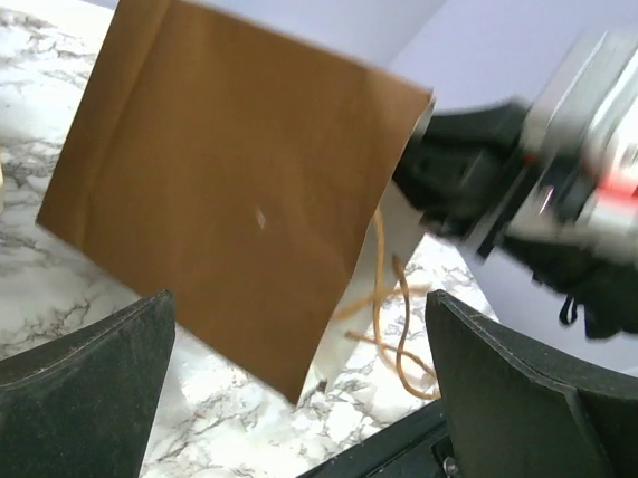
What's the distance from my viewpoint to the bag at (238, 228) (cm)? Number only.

28.1

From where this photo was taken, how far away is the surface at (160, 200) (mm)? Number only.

306

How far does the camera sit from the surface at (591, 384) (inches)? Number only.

2.7

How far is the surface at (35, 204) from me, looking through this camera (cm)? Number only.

44.0

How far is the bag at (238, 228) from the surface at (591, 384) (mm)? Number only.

235

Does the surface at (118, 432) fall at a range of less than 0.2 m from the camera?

Yes.

